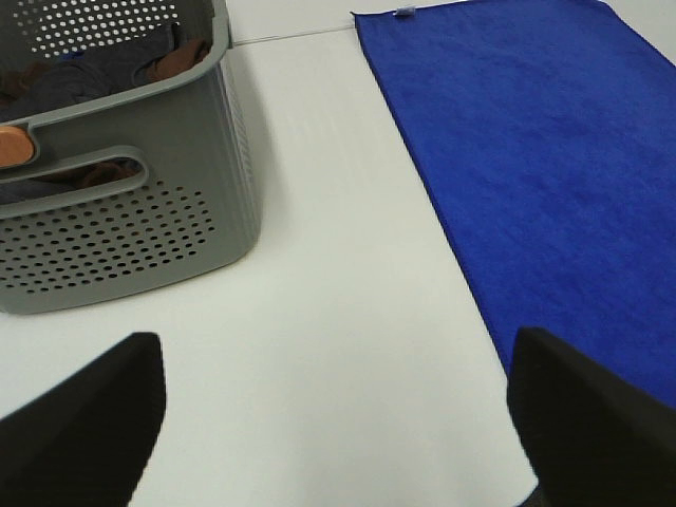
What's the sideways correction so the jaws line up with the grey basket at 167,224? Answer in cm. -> Close to 12.1 cm to the left.
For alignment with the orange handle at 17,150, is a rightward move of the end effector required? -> no
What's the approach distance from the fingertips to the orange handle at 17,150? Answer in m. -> That'd be 0.189 m.
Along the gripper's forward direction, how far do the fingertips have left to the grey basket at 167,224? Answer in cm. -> Looks like 26.2 cm.
